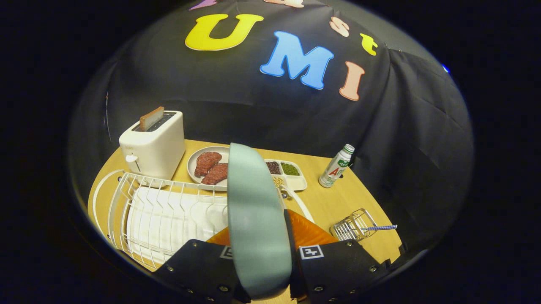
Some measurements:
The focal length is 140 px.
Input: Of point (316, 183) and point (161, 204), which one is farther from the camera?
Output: Point (316, 183)
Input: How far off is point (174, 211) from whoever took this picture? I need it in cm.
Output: 23.1 cm
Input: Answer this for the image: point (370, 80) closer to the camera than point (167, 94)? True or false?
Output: False
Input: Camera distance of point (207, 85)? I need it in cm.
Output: 44.3 cm
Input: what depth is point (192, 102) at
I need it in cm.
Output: 46.5 cm
